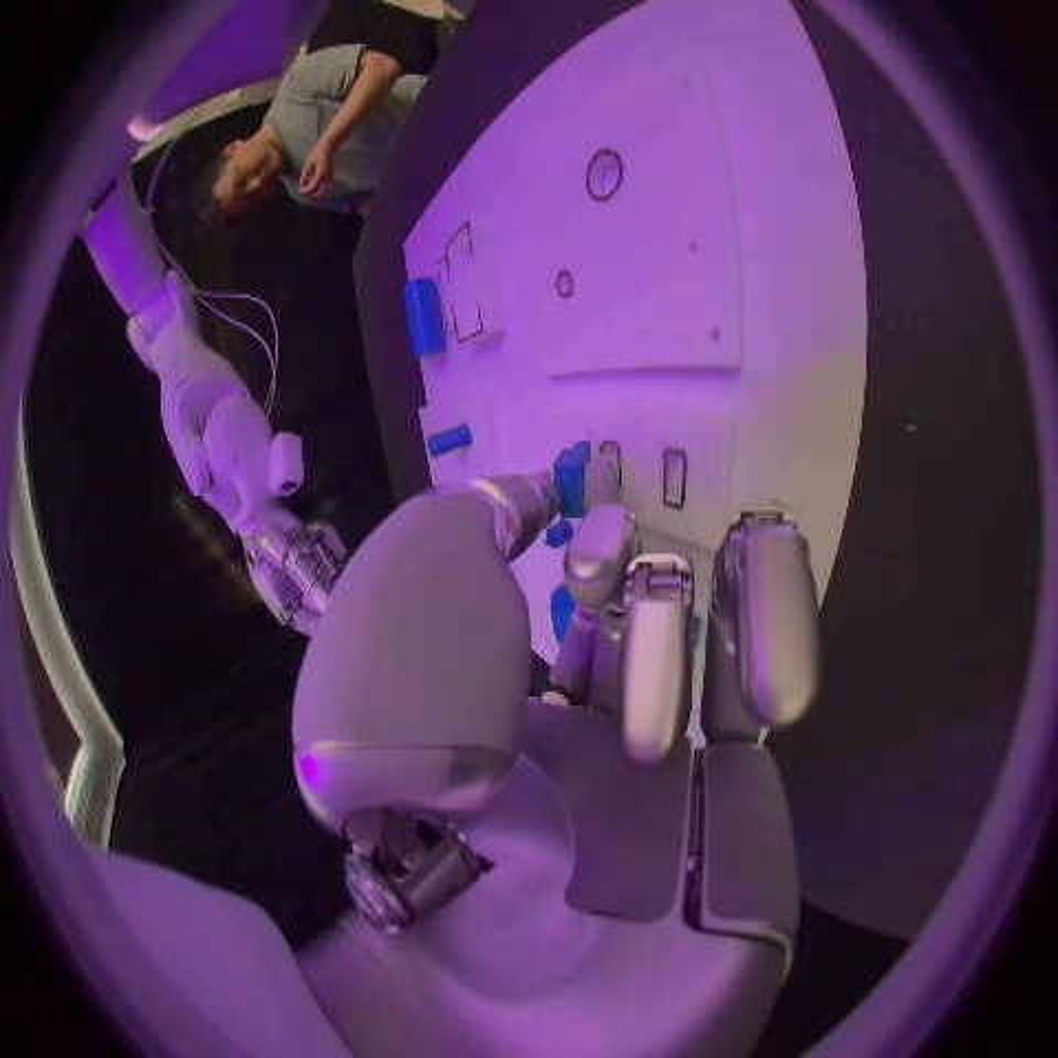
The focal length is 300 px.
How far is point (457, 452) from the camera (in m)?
0.28
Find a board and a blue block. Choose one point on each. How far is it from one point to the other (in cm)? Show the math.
Board: at (653, 265), depth ≈ 10.7 cm
Blue block: at (424, 316), depth ≈ 22.2 cm
Difference in the image plane ≈ 15.5 cm
Depth difference = 22.2 - 10.7 = 11.5 cm
Straight-line distance = sqrt(difference in the image plane^2 + depth difference^2) = sqrt(15.5^2 + 11.5^2) = 19.3 cm
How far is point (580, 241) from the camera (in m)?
0.13
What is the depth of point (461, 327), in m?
0.20
